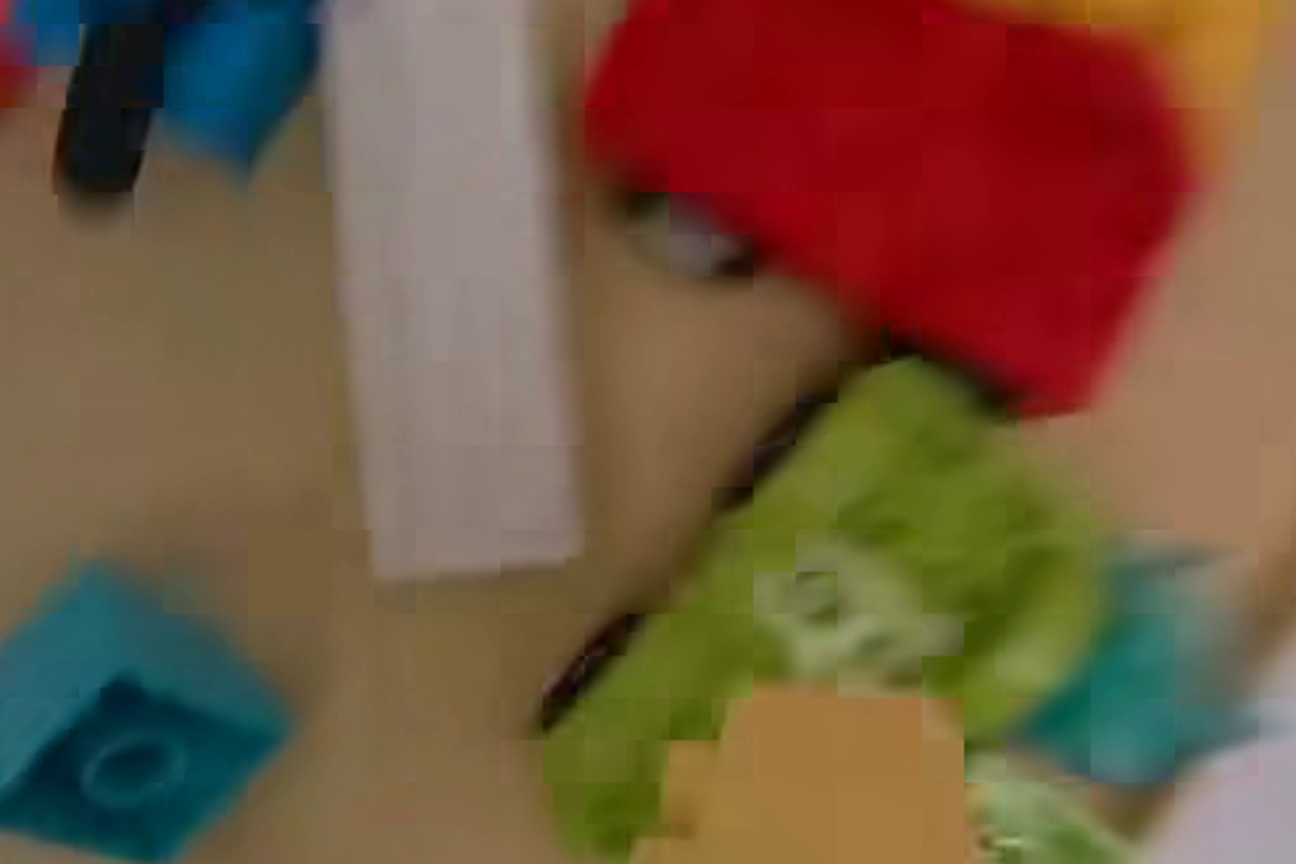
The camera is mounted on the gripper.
**Question:** Which horizontal direction in the frame leads the long white plastic block @ <451, 283> to the red plastic block @ <902, 162>?
**Answer:** Right.

**Question:** Centring the teal plastic brick @ <122, 717> horizontally in the frame: does it need to travel right or left?
**Answer:** Right.

**Question:** To reach the long white plastic block @ <451, 283>, which way would the yellow plastic block @ <836, 820> need to slide across the image, right or left?
**Answer:** Left.

**Question:** Is the teal plastic brick @ <122, 717> too wide relative to a 0.03 m gripper opening?
**Answer:** Yes.

**Question:** When the red plastic block @ <902, 162> is the comparison point, does the yellow plastic block @ <836, 820> sit farther from the camera or closer to it?
**Answer:** Closer.

**Question:** Is the teal plastic brick @ <122, 717> at a smaller or larger distance from the camera than the yellow plastic block @ <836, 820>? Say closer or farther.
**Answer:** Farther.

